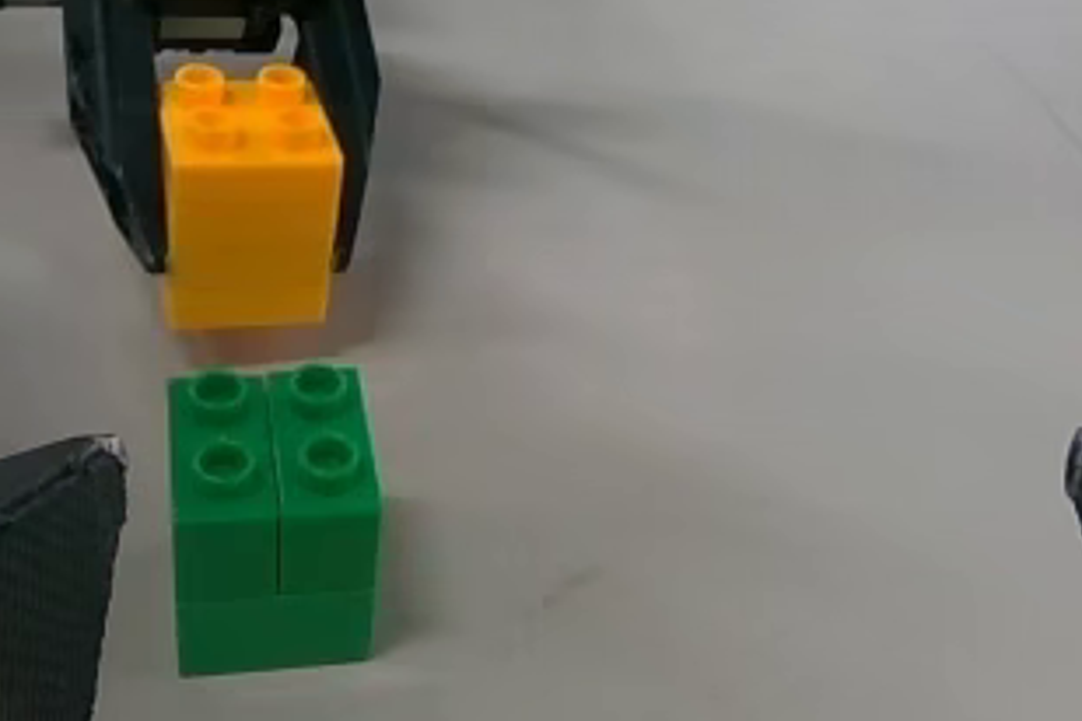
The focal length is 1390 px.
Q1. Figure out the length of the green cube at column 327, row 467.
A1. 0.036 metres

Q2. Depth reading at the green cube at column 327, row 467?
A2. 0.213 metres

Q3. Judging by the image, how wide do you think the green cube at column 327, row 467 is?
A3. 0.015 metres

